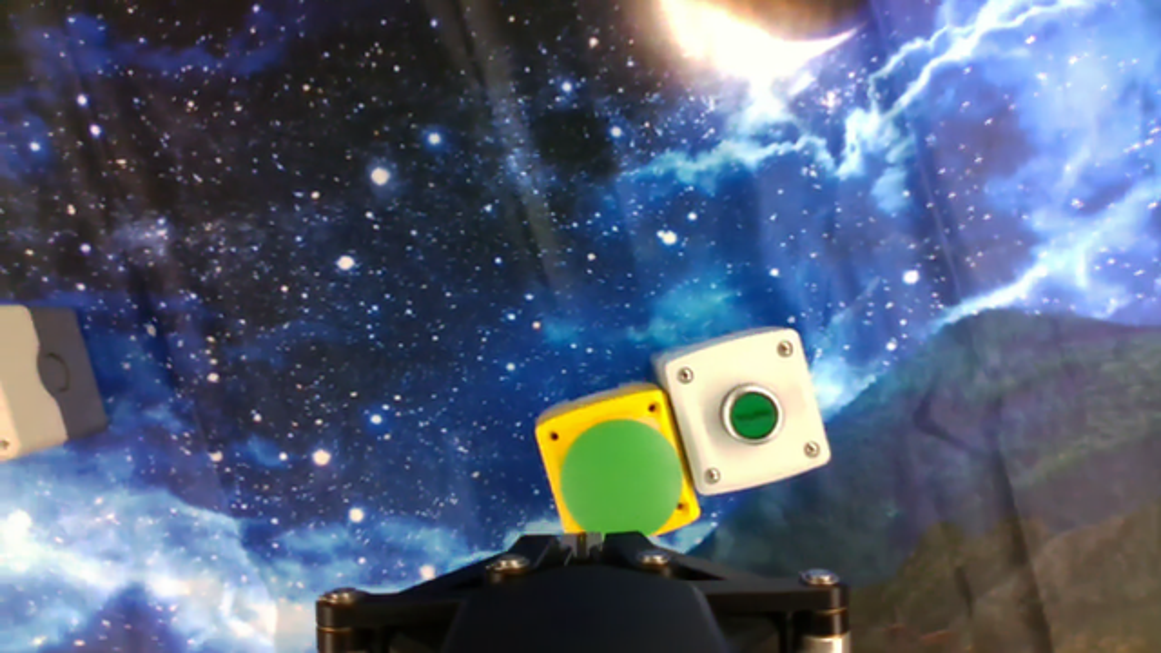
How wide is the tiny green button at pixel (755, 409), so I know how far to open the claw? Use mm. Tell me briefly.
=> The tiny green button at pixel (755, 409) is approximately 23 millimeters in width.
